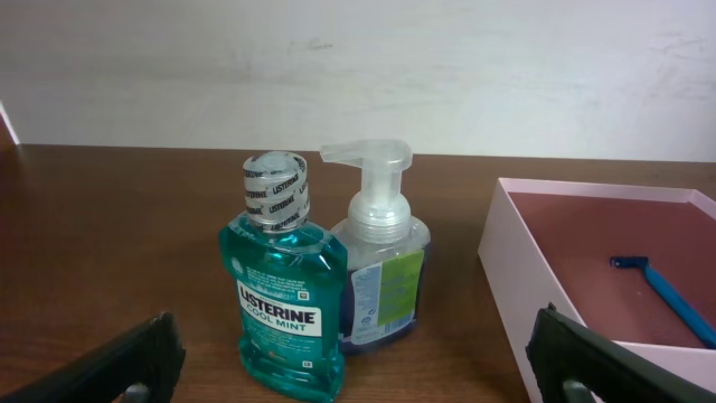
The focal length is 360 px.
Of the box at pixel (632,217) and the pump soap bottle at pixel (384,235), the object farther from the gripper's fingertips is the box.
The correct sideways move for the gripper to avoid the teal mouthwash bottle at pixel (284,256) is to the right.
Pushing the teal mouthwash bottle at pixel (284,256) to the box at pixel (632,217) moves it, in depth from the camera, farther
